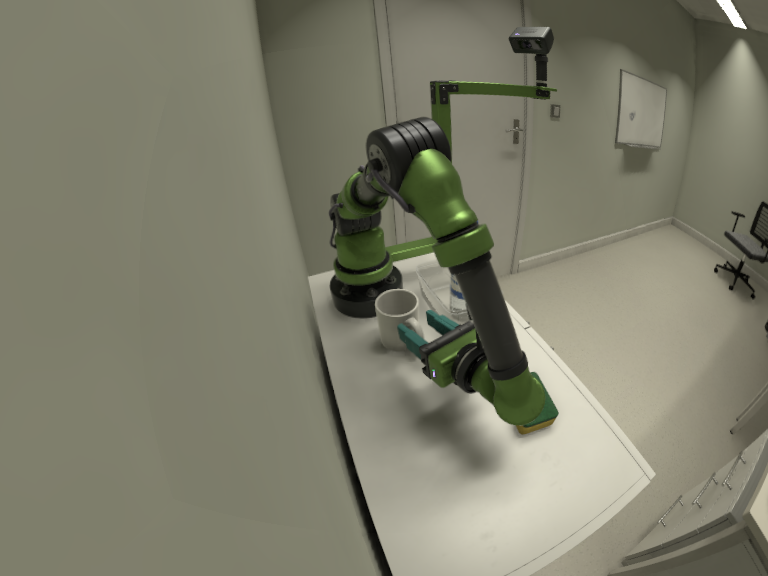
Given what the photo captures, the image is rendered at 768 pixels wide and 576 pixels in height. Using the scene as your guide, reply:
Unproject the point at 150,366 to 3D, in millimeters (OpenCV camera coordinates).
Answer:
(-54, 18, 56)

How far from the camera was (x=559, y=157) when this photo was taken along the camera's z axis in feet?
5.553

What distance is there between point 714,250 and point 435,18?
377.1cm

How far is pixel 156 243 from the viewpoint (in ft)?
0.238

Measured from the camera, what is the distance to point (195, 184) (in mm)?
115

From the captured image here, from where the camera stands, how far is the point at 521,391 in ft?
1.024

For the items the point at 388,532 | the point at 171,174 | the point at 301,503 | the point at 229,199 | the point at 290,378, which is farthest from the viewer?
the point at 388,532

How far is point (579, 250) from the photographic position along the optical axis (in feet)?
7.326

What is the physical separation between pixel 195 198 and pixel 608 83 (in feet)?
8.392

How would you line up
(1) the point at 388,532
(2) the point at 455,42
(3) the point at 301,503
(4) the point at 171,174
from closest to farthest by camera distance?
1. (4) the point at 171,174
2. (3) the point at 301,503
3. (1) the point at 388,532
4. (2) the point at 455,42

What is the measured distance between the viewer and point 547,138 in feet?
5.219

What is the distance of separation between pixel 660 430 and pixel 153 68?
6.069 feet

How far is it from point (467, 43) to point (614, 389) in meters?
1.886

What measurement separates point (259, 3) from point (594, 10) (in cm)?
202.4

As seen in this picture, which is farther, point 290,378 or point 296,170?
point 296,170

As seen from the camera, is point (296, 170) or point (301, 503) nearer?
point (301, 503)

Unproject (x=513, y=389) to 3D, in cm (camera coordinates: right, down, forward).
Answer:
(14.3, 11.2, 31.3)

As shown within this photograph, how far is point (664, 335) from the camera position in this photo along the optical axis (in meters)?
1.422

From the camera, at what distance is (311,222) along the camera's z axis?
4.838 ft

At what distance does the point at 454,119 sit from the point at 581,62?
3.535 ft

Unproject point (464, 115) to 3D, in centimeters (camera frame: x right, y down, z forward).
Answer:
(41.1, -88.0, 139.0)

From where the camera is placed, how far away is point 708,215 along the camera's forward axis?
208.6 centimetres

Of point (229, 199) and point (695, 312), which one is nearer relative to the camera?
point (229, 199)
